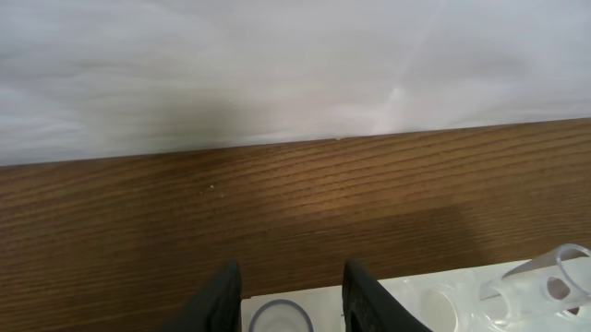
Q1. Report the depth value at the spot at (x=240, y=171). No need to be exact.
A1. 25 cm

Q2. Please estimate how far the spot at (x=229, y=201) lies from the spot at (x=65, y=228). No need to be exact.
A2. 12 cm

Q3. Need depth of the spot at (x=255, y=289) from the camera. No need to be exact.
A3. 20 cm

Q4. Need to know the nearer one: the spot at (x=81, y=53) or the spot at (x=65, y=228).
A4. the spot at (x=81, y=53)

